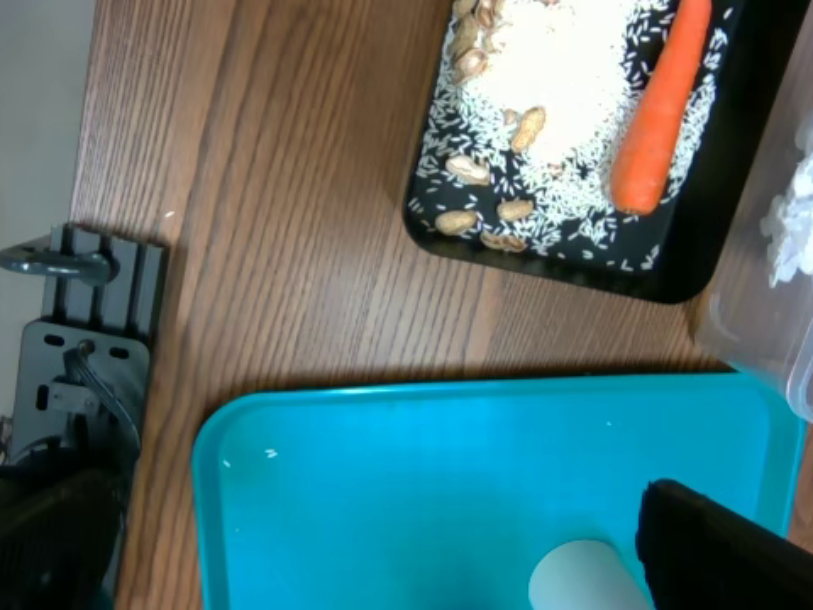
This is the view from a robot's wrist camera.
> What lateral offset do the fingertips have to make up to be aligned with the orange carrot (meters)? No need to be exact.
Should be 0.15 m right.
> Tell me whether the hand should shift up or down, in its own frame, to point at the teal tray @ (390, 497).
Go down.
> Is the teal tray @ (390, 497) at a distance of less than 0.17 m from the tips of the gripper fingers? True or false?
False.
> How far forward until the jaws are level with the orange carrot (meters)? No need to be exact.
Still 0.24 m.
